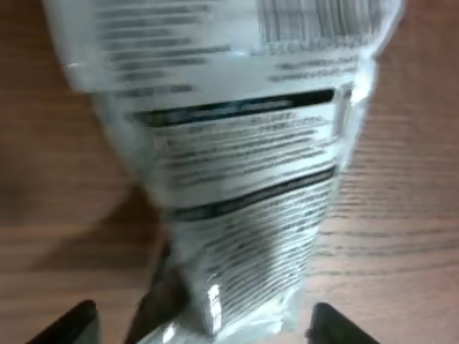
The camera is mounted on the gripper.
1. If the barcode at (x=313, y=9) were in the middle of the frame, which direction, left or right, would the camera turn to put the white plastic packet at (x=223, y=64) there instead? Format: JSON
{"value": "left"}
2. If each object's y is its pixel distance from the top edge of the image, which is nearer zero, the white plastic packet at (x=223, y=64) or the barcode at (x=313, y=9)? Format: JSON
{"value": "the barcode"}
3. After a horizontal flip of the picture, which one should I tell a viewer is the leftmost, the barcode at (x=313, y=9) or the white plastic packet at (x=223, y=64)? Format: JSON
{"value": "the barcode"}
